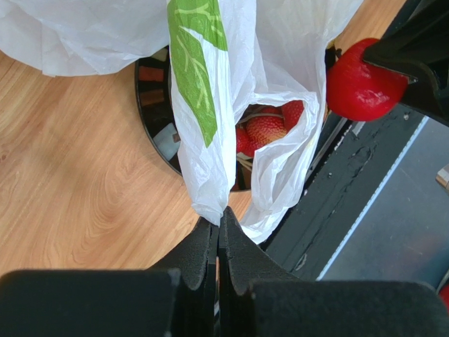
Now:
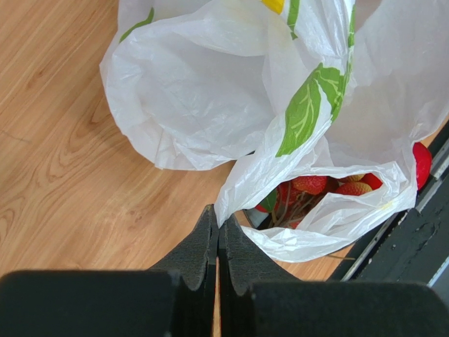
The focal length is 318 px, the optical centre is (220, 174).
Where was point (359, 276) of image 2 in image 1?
[294, 210]
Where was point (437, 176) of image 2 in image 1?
hidden
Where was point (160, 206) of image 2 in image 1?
[31, 139]
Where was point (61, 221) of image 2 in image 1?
out of view
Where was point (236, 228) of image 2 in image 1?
on the gripper
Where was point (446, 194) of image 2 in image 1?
hidden
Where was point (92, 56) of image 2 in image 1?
out of view
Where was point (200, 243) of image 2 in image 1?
on the gripper
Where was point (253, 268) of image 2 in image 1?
on the gripper
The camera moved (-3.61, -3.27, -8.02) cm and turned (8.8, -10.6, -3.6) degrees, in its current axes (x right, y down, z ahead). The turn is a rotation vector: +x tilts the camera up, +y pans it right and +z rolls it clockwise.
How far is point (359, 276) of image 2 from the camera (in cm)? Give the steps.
Match in image 1: (294, 210)
Lens distortion: small
Without the rotation = (294, 210) rotated by (-8.8, 10.6, 3.6) degrees = (359, 272)
Shift in y = 272 - 276 = -4 px, too small to triangulate
Depth ≈ 46.1 cm
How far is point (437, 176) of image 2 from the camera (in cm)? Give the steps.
Match in image 1: hidden, so can't triangulate
Depth ≈ 46.9 cm
